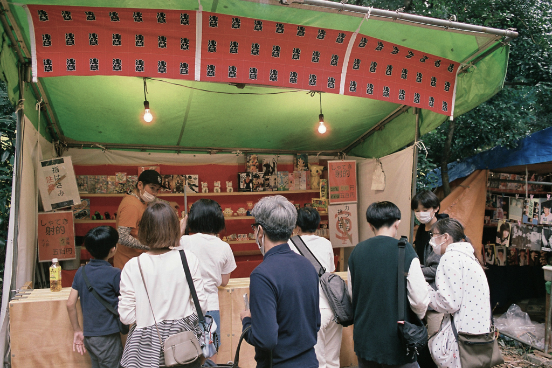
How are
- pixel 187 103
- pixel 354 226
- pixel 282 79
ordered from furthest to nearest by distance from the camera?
1. pixel 354 226
2. pixel 187 103
3. pixel 282 79

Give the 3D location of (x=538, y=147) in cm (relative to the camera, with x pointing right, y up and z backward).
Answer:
(307, 42, -411)

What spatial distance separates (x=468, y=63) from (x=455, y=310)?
8.32 ft

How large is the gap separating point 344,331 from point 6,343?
2.64m

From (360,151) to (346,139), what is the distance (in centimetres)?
35

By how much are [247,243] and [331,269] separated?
2.94m

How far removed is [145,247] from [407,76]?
9.71 ft

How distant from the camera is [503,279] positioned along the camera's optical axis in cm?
518

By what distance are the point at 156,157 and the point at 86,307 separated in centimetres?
311

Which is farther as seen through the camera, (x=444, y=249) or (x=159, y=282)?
(x=444, y=249)

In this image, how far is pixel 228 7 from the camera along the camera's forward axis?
271cm

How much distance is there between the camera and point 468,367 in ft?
7.39

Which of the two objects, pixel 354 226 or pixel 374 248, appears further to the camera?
pixel 354 226

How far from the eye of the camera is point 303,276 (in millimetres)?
1598

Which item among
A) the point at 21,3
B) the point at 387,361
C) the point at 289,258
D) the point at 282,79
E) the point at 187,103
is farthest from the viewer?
the point at 187,103

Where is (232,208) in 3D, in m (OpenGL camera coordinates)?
(-0.69, -0.38, -5.56)

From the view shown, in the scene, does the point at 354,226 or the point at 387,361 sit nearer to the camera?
the point at 387,361

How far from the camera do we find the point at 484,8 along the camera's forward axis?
18.1ft

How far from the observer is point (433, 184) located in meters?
5.80

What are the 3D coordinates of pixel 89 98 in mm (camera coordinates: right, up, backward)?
(-1981, 912, -3732)

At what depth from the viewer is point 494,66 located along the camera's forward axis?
343cm

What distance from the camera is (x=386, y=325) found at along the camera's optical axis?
6.63ft

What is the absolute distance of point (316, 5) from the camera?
8.80 ft
